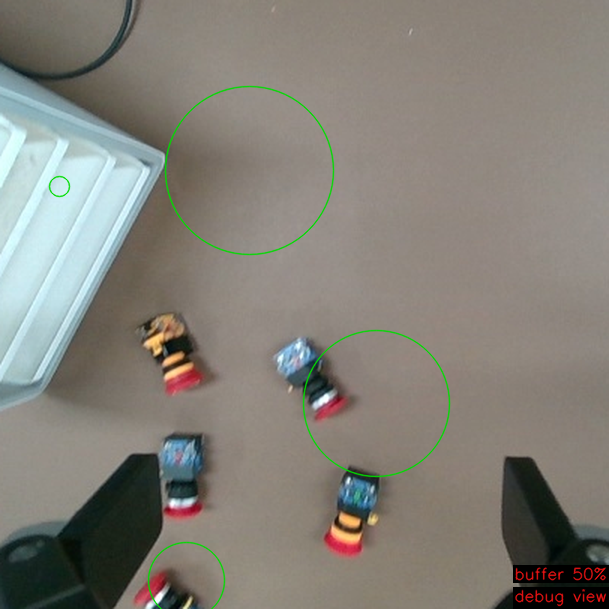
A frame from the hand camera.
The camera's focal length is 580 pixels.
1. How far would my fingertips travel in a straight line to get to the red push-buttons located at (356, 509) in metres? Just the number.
0.424
